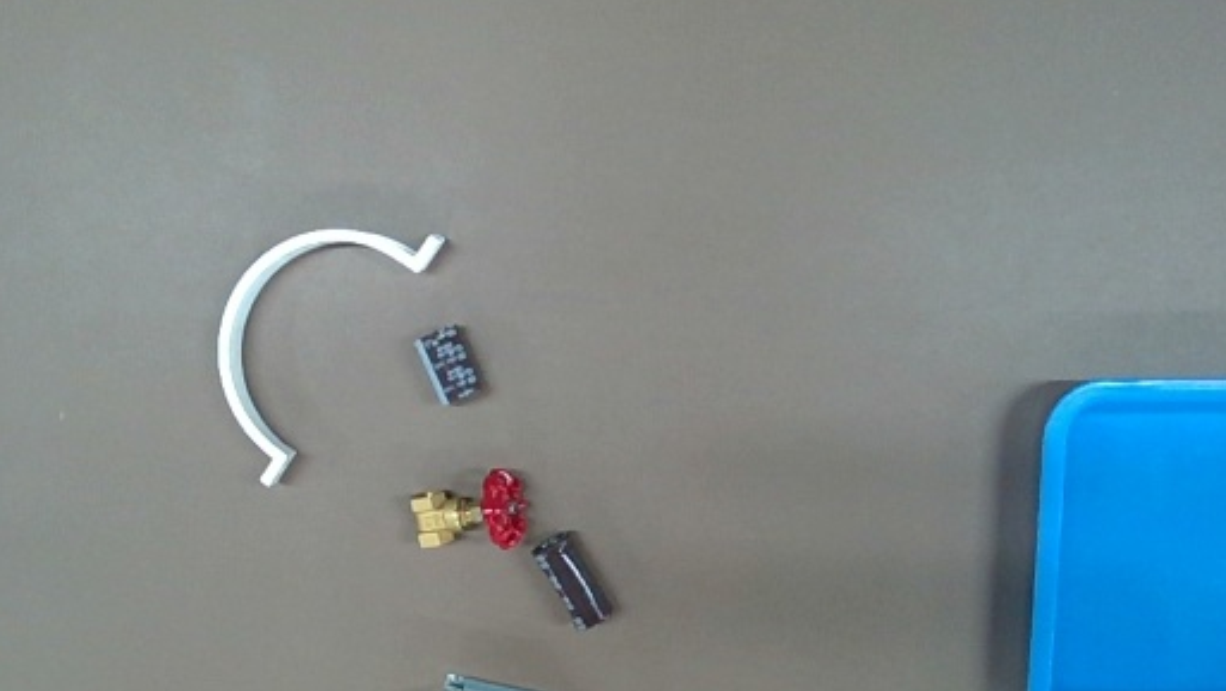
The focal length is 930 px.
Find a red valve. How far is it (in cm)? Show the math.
Position in the image: (505, 508)
Opposite edges: (504, 469), (504, 548)
Apparent size = 548 − 469 = 79 px
Real size ≈ 5.0 cm
Depth = focal length × real size ÷ apparent size = 930 × 5.0 ÷ 79 = 58.9 cm
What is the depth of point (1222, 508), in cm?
61.6
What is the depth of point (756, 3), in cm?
58.8
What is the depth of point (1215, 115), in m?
0.588
